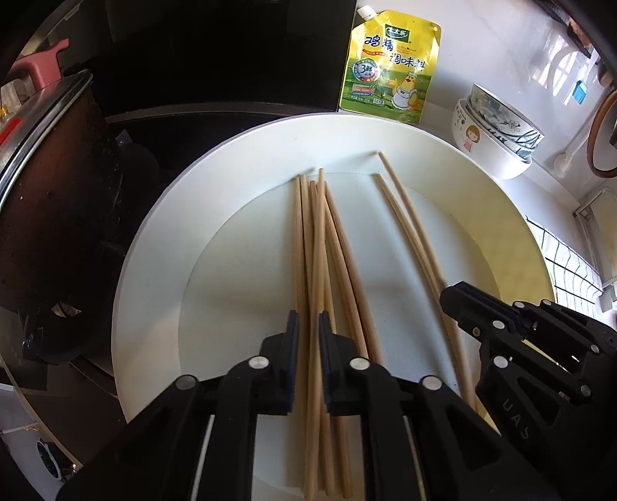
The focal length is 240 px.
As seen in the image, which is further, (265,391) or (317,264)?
(317,264)

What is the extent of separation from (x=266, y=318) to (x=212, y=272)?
4.9cm

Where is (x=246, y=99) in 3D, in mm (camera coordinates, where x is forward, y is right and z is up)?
(269, -86, 221)

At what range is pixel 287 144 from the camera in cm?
15.5

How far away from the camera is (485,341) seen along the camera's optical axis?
0.086 m

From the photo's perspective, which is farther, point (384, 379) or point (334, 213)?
point (334, 213)

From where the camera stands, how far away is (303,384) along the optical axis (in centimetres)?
12.5

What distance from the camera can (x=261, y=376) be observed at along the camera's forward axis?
0.073 metres

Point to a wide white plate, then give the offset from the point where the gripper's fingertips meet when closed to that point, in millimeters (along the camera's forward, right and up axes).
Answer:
(162, 247), offset (-16, -81, 41)

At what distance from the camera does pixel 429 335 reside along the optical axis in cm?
14.5

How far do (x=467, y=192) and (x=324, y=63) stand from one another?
21.3 cm

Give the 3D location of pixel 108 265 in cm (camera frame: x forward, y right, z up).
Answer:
(13.1, -14.9, -0.6)

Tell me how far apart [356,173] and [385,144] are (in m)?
0.038

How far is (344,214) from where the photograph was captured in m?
0.179

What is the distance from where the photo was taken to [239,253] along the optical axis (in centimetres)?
15.9

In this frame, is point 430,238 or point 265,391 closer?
point 265,391

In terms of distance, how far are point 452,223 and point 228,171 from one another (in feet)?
0.637

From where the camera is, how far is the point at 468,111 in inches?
8.16
